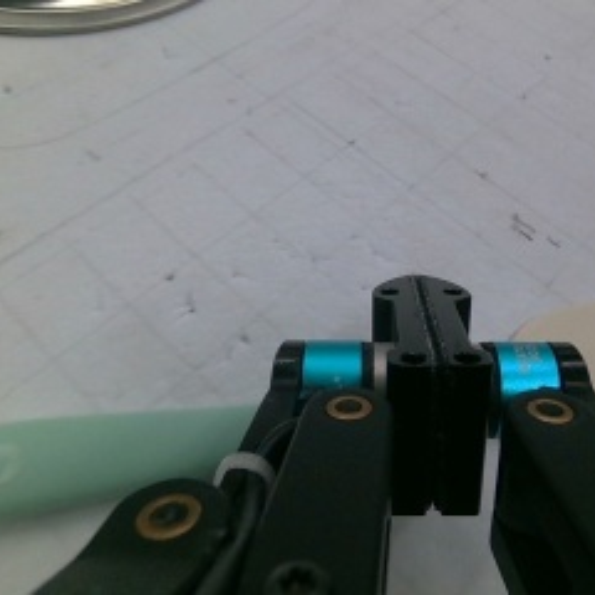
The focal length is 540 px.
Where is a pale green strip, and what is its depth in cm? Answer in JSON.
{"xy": [26, 467], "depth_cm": 10.3}
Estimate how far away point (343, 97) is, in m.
0.174
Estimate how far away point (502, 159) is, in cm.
16.7
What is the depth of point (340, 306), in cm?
13.4
